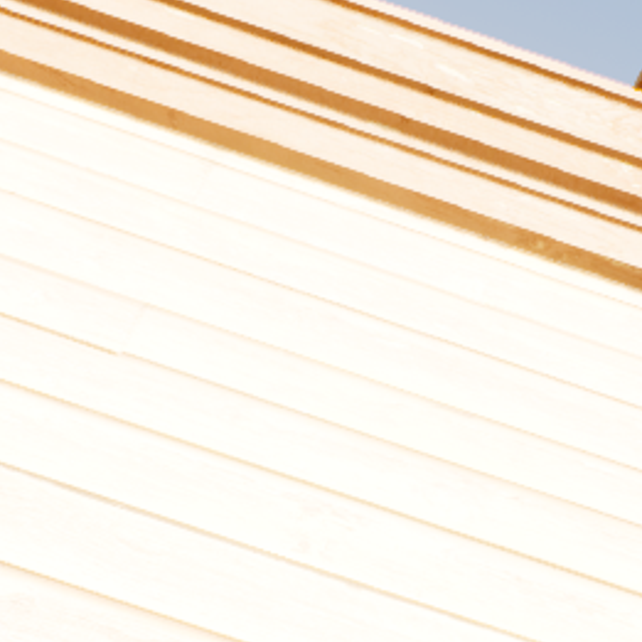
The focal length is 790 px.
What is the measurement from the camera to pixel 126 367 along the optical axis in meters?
1.52

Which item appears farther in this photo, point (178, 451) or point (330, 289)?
point (330, 289)

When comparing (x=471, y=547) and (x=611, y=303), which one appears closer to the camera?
(x=471, y=547)

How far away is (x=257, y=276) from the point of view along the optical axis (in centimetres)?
177

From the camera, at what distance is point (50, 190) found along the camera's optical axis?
5.96 ft

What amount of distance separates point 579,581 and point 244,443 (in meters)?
0.67

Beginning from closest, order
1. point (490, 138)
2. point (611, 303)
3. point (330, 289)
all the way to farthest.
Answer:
1. point (330, 289)
2. point (611, 303)
3. point (490, 138)

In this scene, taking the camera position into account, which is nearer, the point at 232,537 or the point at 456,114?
the point at 232,537

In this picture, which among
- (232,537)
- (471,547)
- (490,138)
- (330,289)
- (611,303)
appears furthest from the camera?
(490,138)

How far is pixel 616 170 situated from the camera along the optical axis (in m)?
2.14

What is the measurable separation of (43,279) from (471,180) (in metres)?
1.06

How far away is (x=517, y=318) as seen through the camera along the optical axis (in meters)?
1.85

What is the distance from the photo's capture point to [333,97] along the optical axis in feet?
6.96

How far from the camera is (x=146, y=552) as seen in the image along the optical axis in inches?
49.6

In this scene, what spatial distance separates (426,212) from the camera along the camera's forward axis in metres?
2.03

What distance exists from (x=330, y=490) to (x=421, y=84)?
1.19m

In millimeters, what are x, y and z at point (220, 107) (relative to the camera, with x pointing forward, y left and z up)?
(2066, 250, 492)

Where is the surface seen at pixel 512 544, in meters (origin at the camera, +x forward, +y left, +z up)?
(1.42, -0.36, -0.42)

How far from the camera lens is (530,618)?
1322mm

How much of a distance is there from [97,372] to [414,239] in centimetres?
85

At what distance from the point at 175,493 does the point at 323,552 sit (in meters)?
0.28

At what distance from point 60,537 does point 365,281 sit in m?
0.90

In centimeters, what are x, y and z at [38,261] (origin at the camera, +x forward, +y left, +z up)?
(166, 58, 11)
